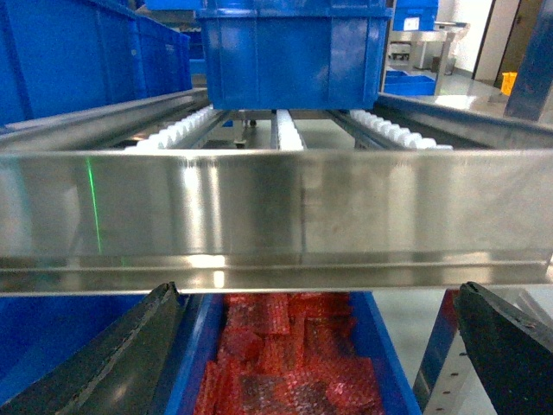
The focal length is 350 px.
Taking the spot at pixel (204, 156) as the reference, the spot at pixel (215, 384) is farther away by 379 millimetres.
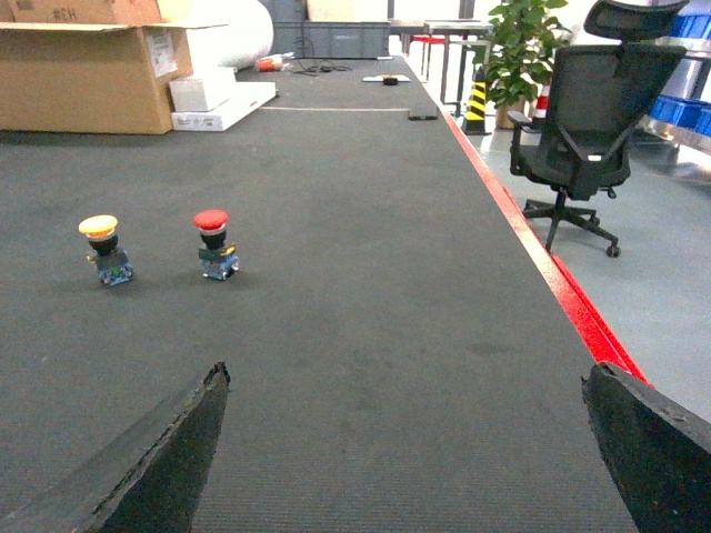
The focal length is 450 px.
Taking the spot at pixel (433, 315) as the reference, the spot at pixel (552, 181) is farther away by 1607 millimetres.
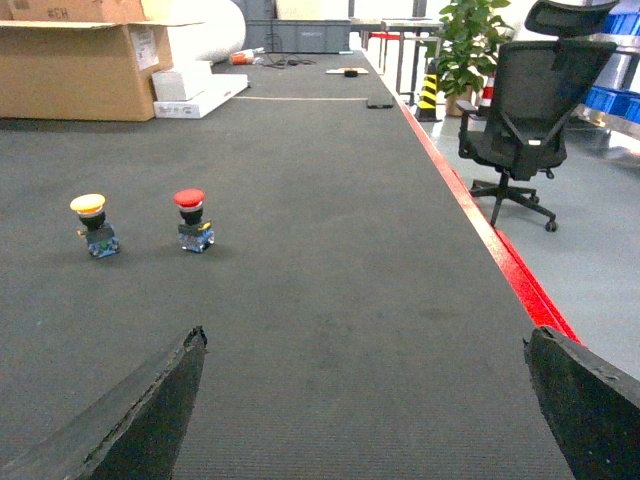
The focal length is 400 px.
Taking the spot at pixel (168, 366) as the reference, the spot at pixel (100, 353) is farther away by 304 millimetres.
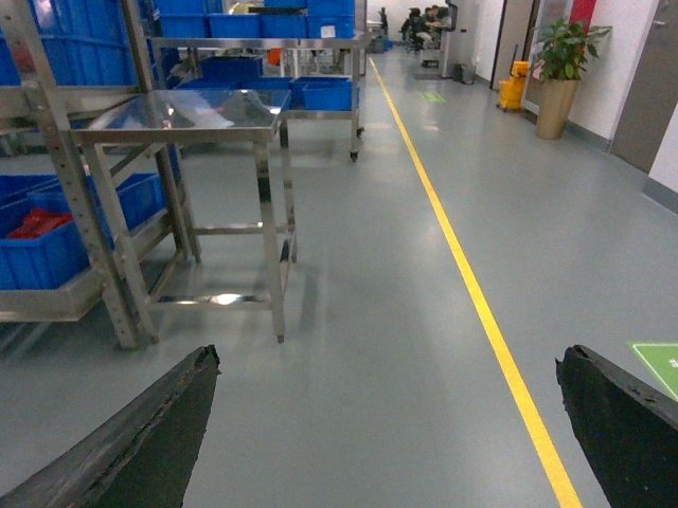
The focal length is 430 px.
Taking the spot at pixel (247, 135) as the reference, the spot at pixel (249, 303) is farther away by 328 millimetres.
